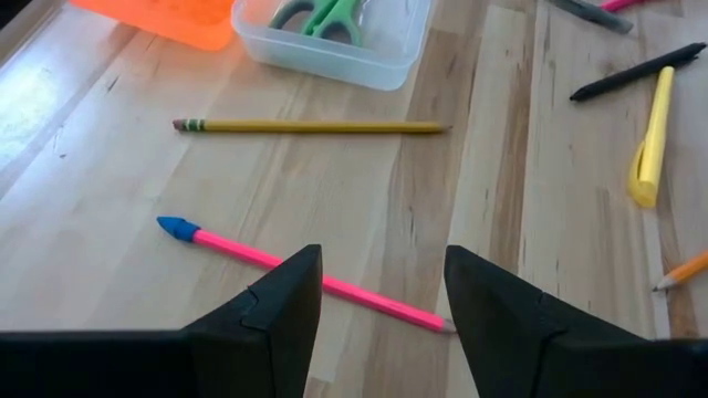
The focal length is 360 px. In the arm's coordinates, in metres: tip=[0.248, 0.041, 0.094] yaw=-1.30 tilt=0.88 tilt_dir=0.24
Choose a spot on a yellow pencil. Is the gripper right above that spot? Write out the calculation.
Yellow pencil: pixel (310, 126)
Spot straight below the gripper: (369, 328)
Offset right in the picture ≈ -0.039 m
Offset up in the picture ≈ 0.130 m
Picture right, in the arm's axes = (cos(yaw), sin(yaw)) = (cos(-1.30), sin(-1.30)) = (0.267, -0.964)
Picture up, in the arm's axes = (-sin(yaw), cos(yaw)) = (0.964, 0.267)
Move = offset right · picture right + offset up · picture up = -0.039 · (0.267, -0.964) + 0.130 · (0.964, 0.267) = (0.115, 0.072) m
New position = tip + move = (0.248, 0.041) + (0.115, 0.072) = (0.363, 0.113) m
Length of the move = √(0.115² + 0.072²) = 0.136 m
Lined up (within 0.02 m)? 0.136 ≥ 0.02, so no
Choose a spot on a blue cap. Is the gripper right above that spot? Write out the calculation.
Blue cap: pixel (177, 229)
Spot straight below the gripper: (369, 328)
Offset right in the picture ≈ -0.109 m
Offset up in the picture ≈ 0.051 m
Picture right, in the arm's axes = (cos(yaw), sin(yaw)) = (cos(-1.30), sin(-1.30)) = (0.267, -0.964)
Picture up, in the arm's axes = (-sin(yaw), cos(yaw)) = (0.964, 0.267)
Move = offset right · picture right + offset up · picture up = -0.109 · (0.267, -0.964) + 0.051 · (0.964, 0.267) = (0.020, 0.119) m
New position = tip + move = (0.248, 0.041) + (0.020, 0.119) = (0.268, 0.160) m
Length of the move = √(0.020² + 0.119²) = 0.121 m
Lined up (within 0.02 m)? 0.121 ≥ 0.02, so no
